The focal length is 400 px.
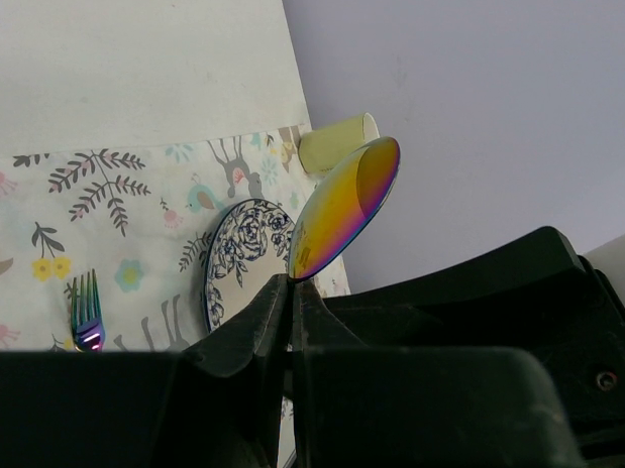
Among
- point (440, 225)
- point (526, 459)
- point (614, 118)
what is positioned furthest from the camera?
point (440, 225)

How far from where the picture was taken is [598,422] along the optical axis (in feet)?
0.358

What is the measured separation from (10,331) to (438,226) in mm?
614

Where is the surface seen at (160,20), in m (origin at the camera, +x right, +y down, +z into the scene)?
(-0.149, -0.208, 0.382)

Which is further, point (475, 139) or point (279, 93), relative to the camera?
point (475, 139)

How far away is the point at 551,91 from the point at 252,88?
431 millimetres

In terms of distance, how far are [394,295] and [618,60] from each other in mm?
603

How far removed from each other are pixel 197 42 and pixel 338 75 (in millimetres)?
317

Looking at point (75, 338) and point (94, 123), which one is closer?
point (75, 338)

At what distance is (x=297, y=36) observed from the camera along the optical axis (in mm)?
696

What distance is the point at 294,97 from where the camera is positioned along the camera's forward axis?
0.620 metres

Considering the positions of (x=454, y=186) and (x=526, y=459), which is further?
(x=454, y=186)

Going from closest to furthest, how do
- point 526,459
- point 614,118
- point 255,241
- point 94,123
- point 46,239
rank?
point 526,459, point 46,239, point 94,123, point 255,241, point 614,118

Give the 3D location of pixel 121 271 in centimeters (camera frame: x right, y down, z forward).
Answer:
(-14.9, 3.0, 30.3)

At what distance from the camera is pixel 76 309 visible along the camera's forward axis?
267 millimetres

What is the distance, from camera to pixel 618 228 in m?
0.590

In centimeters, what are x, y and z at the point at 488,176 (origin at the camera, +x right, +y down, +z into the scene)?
(28.3, -9.4, 63.9)

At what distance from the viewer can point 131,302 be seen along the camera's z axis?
1.010 ft

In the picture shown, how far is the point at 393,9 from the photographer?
0.627m

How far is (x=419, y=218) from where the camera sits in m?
0.700

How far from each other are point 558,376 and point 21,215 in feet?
0.967

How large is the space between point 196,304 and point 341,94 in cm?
47.7

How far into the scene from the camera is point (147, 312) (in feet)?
1.050
